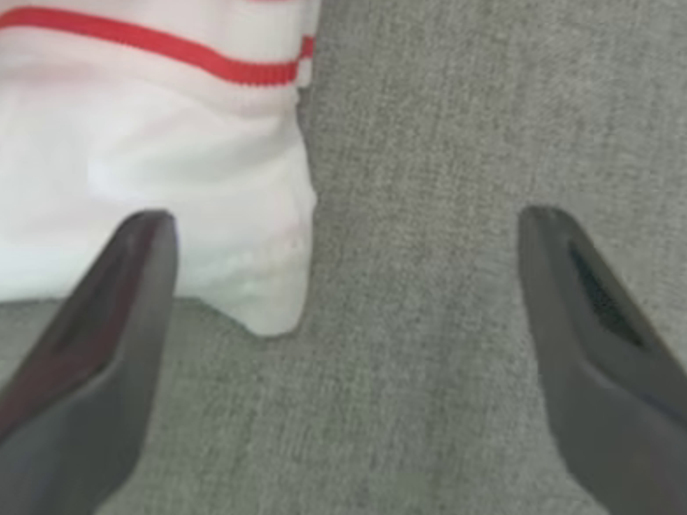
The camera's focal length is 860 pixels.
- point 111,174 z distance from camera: 12.9 cm
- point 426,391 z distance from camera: 15.5 cm
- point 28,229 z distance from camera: 12.8 cm
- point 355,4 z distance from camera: 14.8 cm
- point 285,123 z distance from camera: 13.7 cm
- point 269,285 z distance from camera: 14.4 cm
